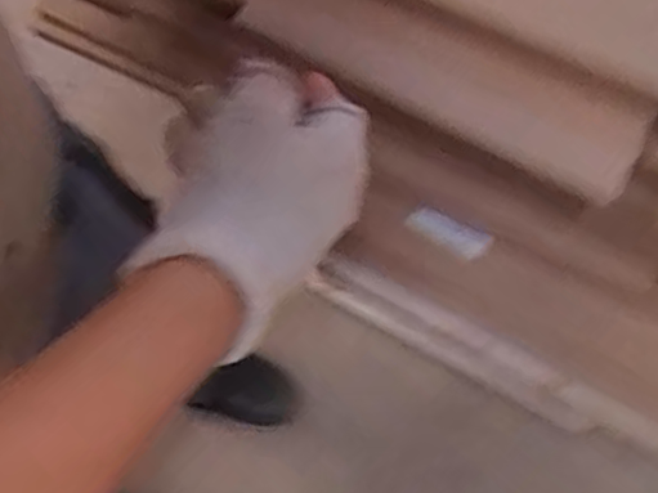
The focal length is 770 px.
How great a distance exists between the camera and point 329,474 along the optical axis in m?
1.17

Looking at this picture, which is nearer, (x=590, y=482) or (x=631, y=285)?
(x=631, y=285)

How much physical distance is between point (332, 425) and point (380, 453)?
0.08 metres

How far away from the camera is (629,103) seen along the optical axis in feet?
1.47

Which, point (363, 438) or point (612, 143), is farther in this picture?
point (363, 438)

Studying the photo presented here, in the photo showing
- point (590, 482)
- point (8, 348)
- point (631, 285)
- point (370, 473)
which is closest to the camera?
point (8, 348)

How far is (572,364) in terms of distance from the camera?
610 mm

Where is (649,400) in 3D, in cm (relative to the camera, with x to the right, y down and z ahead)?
(24.7, 11.9, 59.2)

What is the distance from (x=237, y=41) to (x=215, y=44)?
0.02m

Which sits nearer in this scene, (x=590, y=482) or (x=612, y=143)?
(x=612, y=143)

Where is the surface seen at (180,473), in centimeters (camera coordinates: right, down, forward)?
(-22.8, 35.0, 120.5)

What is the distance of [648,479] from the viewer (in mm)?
979

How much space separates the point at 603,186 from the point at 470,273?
171 mm

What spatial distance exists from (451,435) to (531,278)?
22.38 inches

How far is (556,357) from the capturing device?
0.61 m

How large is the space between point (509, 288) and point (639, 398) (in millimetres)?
130

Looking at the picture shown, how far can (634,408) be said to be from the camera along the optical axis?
599mm

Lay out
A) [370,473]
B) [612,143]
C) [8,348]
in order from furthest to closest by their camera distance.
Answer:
[370,473]
[612,143]
[8,348]

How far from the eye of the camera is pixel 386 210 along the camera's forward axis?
628mm

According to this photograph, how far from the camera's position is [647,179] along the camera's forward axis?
1.704 ft

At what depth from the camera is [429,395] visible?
3.688 feet

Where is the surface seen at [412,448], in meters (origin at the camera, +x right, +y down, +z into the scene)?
(0.123, 0.296, 1.135)

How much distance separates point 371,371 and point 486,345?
0.55 metres
